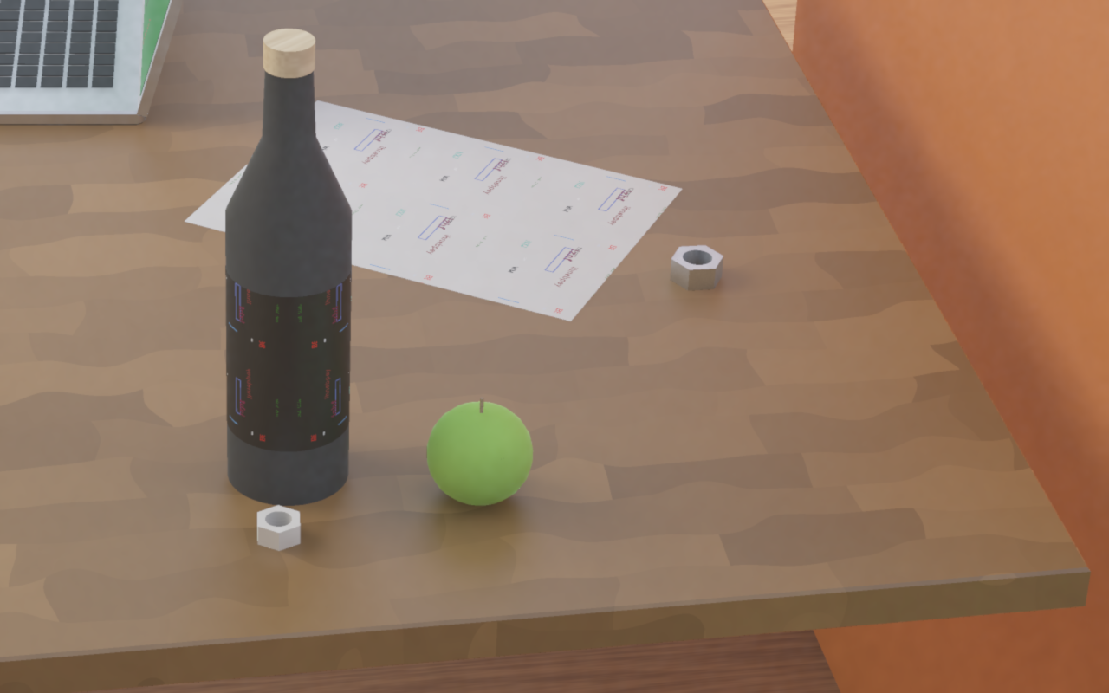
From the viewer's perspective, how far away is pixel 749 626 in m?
1.990

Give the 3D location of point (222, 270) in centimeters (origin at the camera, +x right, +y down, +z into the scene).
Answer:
(-22.9, -5.2, 227.9)

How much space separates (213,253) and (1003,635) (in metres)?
0.676

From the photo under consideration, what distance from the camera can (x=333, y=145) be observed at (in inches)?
96.12

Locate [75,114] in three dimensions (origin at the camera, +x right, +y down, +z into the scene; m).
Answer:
(-0.354, -0.172, 2.444)

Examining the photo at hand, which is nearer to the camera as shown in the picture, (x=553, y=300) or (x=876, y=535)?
(x=876, y=535)

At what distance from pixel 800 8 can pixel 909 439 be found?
0.891 metres

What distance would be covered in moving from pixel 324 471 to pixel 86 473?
152mm

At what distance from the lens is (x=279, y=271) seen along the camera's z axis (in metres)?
1.951

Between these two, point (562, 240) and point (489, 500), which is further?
point (562, 240)

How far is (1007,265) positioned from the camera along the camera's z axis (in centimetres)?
244.0

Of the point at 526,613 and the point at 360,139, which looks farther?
the point at 360,139

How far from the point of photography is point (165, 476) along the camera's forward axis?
2.060 meters

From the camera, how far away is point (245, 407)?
2011mm

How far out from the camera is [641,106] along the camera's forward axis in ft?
8.260

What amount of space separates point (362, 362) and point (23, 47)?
502mm

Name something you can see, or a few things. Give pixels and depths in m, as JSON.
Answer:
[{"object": "nut", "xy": [697, 268], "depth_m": 2.277}]

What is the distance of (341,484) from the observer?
2.057 metres
